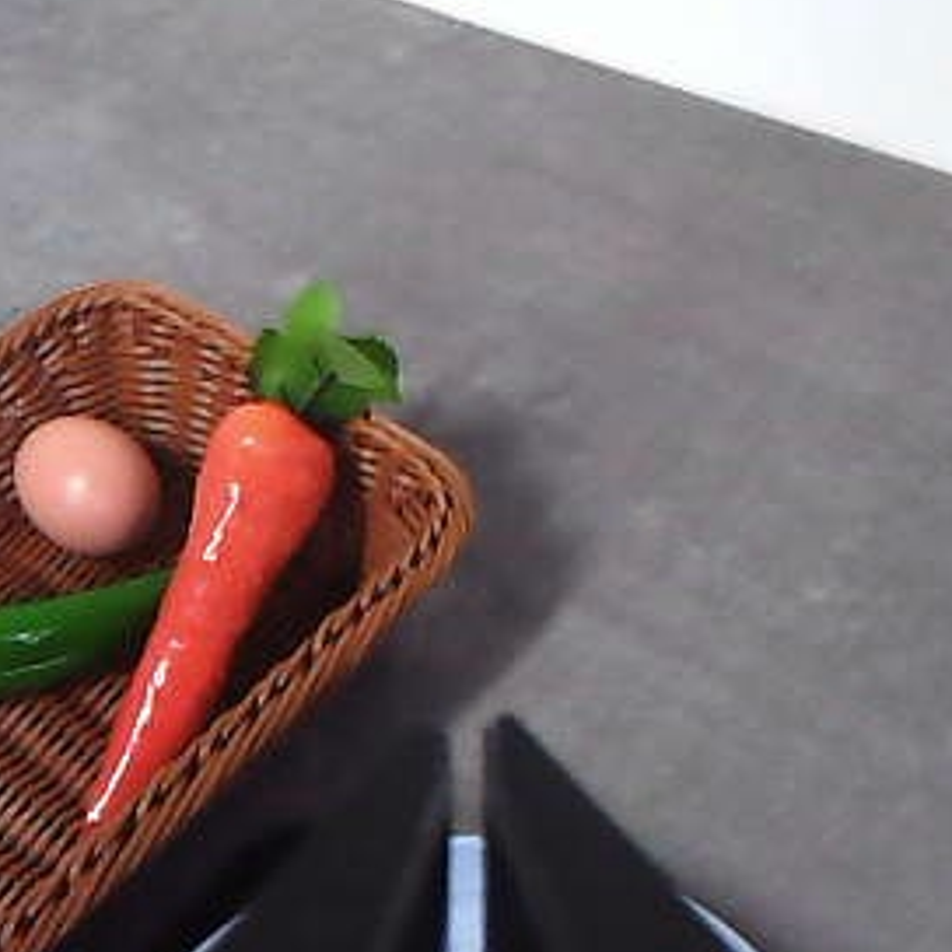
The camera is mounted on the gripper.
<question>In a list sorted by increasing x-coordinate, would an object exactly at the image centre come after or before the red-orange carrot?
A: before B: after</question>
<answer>B: after</answer>
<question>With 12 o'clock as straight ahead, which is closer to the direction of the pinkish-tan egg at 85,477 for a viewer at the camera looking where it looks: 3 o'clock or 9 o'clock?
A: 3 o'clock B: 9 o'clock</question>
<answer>B: 9 o'clock</answer>
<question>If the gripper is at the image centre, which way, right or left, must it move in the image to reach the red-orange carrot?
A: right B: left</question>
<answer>B: left</answer>
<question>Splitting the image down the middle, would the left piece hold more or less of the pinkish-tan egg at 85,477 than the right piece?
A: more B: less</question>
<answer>A: more</answer>
